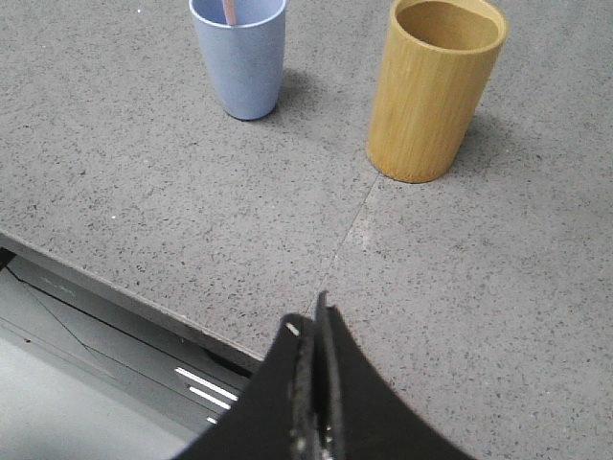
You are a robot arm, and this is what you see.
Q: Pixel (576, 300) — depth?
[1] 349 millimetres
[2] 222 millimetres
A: [1] 349 millimetres
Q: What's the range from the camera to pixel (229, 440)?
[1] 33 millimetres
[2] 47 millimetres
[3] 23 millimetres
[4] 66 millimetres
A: [4] 66 millimetres
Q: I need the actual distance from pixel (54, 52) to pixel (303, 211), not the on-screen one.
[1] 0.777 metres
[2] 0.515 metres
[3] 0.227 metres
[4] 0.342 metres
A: [4] 0.342 metres
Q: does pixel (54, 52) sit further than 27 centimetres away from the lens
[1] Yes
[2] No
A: [1] Yes
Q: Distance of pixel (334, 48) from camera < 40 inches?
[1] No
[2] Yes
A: [2] Yes
